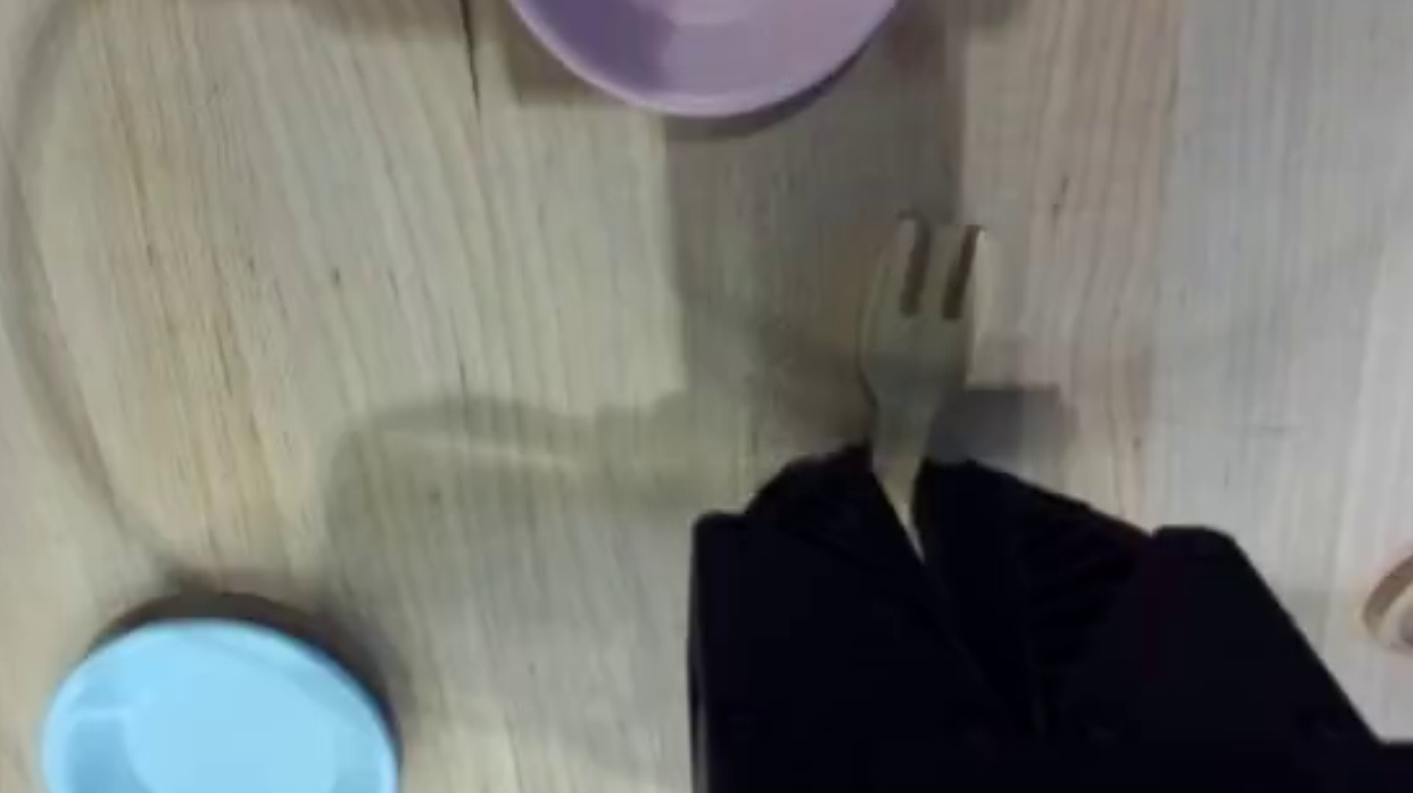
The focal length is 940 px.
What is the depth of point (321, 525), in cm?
21.0
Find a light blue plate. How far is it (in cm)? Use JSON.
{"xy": [218, 742], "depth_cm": 22.2}
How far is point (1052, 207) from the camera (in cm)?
19.2
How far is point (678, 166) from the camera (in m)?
0.19
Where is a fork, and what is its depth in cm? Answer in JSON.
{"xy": [920, 350], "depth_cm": 19.9}
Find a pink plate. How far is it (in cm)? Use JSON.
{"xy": [703, 14], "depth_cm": 17.4}
